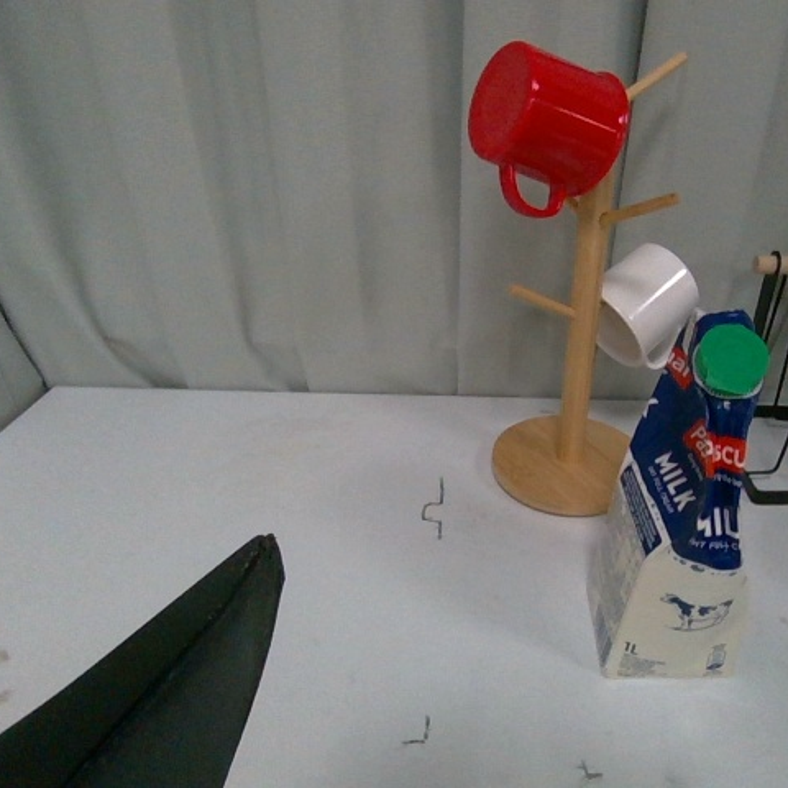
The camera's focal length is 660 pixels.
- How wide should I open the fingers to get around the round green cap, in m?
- Approximately 0.030 metres.
